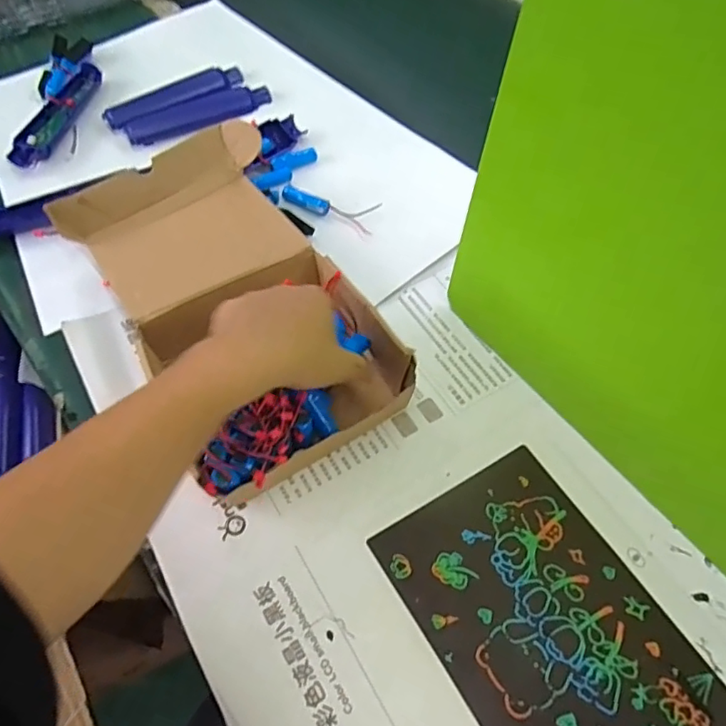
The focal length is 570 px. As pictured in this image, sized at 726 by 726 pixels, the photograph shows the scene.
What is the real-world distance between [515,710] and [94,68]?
0.752 m

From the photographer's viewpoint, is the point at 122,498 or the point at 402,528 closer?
the point at 122,498

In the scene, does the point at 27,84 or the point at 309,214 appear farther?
the point at 27,84

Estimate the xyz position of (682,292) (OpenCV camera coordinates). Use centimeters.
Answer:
(28.6, -6.4, 50.8)

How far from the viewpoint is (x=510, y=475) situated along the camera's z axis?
43.0 centimetres

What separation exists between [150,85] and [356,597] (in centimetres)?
60.2

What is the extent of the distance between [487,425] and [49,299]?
0.392 metres

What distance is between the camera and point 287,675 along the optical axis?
350 mm

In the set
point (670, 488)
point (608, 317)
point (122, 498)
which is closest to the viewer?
point (122, 498)

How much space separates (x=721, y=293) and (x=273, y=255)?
38.6 cm

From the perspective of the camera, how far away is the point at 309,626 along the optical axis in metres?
0.366

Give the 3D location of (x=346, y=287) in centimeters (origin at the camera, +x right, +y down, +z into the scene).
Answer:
(-1.4, -6.2, 46.0)

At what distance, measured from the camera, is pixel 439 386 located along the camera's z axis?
1.541 ft

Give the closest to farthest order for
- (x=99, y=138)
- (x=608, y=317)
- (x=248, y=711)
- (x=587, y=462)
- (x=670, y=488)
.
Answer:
(x=248, y=711)
(x=587, y=462)
(x=670, y=488)
(x=608, y=317)
(x=99, y=138)

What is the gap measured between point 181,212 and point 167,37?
1.050 feet

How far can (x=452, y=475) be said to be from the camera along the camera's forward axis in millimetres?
429

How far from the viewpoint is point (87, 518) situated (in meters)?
0.270

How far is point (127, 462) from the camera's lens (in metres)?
0.283

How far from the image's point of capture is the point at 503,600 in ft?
1.246

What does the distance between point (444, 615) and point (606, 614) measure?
10.8 cm

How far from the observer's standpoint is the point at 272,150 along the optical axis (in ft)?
1.968

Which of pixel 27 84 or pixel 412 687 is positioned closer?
pixel 412 687

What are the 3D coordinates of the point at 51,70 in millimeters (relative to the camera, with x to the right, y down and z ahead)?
(-359, -337, 653)
